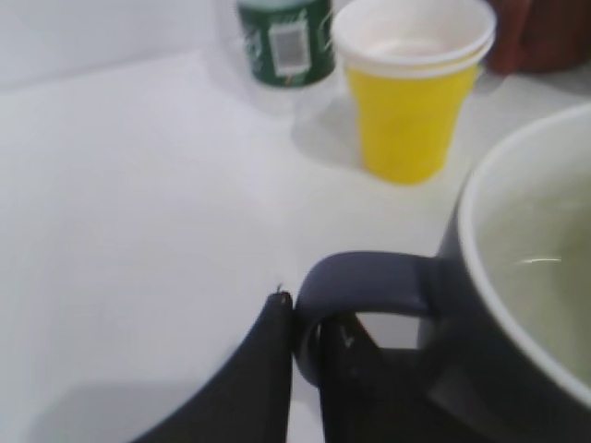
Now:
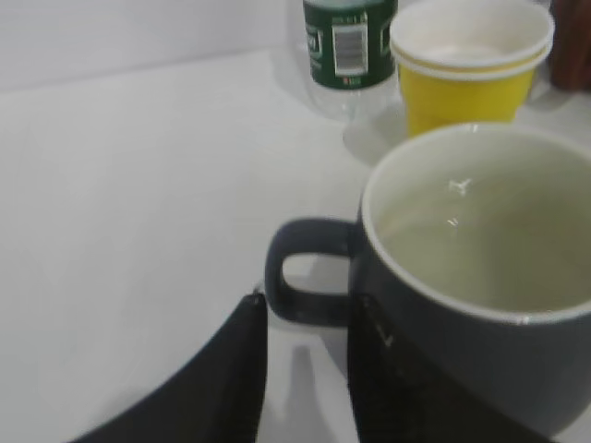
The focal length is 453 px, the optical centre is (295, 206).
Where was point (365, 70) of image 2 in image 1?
[307, 68]
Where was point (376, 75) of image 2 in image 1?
[318, 71]
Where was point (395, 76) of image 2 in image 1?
[338, 72]
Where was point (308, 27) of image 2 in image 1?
[243, 25]
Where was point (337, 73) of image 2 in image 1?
[278, 73]
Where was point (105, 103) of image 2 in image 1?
[26, 120]
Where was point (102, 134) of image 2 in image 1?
[26, 155]
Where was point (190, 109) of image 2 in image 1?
[124, 119]
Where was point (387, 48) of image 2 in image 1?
[327, 44]
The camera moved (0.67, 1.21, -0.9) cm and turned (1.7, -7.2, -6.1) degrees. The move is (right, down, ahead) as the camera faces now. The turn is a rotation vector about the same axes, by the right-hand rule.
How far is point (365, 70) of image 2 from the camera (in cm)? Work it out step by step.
Match in image 1: (307, 68)
Lens distortion: small
Corrected for the turn = (307, 68) rotated by (-1.7, 7.2, 6.1) degrees = (378, 86)
Disparity in y = 86 - 70 = 16 px
Pixels from centre = 86 - 206 = -120 px
Depth = (focal length * move down - pixels from centre * move ahead) / disparity = (453 * 1.21 - (-120) * (-0.9)) / 16 = (548.13 - 108) / 16 = 440.13 / 16 = 27.5 cm
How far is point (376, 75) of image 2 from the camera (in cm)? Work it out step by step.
Match in image 1: (318, 71)
Lens distortion: small
Corrected for the turn = (318, 71) rotated by (-1.7, 7.2, 6.1) degrees = (389, 90)
Disparity in y = 90 - 75 = 15 px
Pixels from centre = 90 - 206 = -116 px
Depth = (focal length * move down - pixels from centre * move ahead) / disparity = (453 * 1.21 - (-116) * (-0.9)) / 15 = (548.13 - 104.4) / 15 = 443.73 / 15 = 29.6 cm
